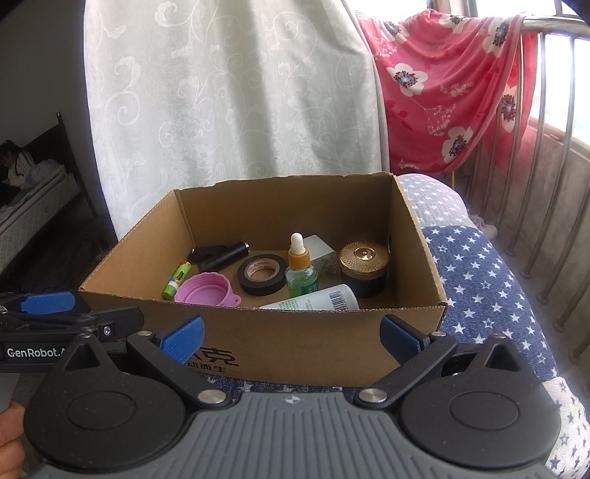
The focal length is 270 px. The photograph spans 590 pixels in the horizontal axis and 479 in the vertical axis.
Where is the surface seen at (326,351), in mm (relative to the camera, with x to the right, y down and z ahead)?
(23, 69, 177)

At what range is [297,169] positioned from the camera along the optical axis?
3.396 ft

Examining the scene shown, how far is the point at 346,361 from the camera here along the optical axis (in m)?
0.183

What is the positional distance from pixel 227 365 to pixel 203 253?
20.4cm

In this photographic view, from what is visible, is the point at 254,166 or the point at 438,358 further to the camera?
the point at 254,166

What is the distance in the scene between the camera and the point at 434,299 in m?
0.152

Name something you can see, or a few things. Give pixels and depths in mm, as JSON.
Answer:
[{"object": "gold-topped jar", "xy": [364, 267], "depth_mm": 276}]

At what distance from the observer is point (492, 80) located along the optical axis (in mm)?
699

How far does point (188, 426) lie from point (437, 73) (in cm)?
140.4

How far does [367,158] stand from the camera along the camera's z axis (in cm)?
107.4

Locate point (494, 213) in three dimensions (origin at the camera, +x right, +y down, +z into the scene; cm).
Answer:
(94.5, -17.5, 103.8)

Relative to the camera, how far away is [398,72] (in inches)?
41.95

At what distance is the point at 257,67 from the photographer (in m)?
0.735

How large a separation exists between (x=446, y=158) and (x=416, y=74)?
0.435 meters

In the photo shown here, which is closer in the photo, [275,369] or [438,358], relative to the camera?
[438,358]

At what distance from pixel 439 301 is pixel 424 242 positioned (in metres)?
0.060

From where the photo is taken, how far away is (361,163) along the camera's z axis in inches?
42.76

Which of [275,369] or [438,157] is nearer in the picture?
[275,369]
